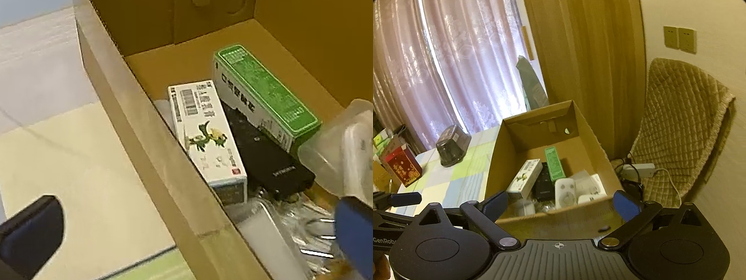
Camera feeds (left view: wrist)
Tell me the width of the green carton seen at (264, 97) in the real world. Measure in millimetres. A rough figure will do. Say it as you would aloud.
forty-one millimetres
please estimate depth for the black remote seen at (268, 159)
Measure in millimetres. A rough figure will do. Say it as you would aloud.
three hundred forty-five millimetres
